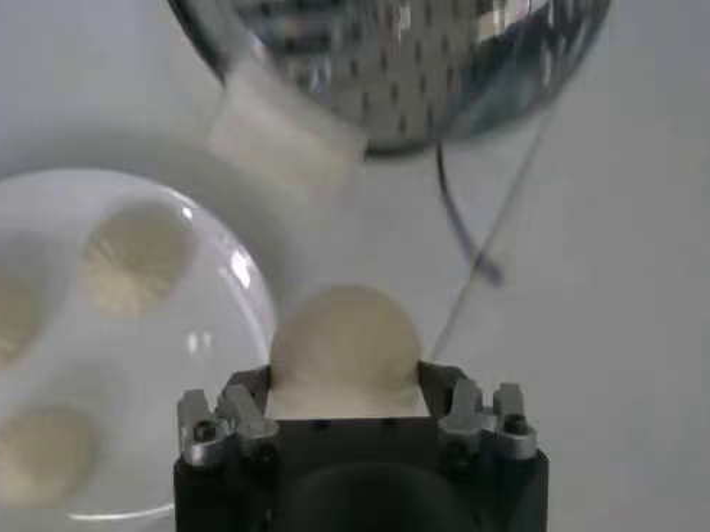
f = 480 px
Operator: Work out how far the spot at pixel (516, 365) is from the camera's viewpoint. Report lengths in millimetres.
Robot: Estimated at 583 millimetres.
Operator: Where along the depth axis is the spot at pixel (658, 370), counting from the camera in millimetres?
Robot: Approximately 561 millimetres.
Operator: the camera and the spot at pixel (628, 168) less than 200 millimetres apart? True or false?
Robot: False
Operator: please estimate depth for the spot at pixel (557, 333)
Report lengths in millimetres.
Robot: The depth is 592 millimetres.
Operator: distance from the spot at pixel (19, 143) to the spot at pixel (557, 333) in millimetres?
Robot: I get 588 millimetres.
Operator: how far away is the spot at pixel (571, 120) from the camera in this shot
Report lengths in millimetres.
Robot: That's 582 millimetres.
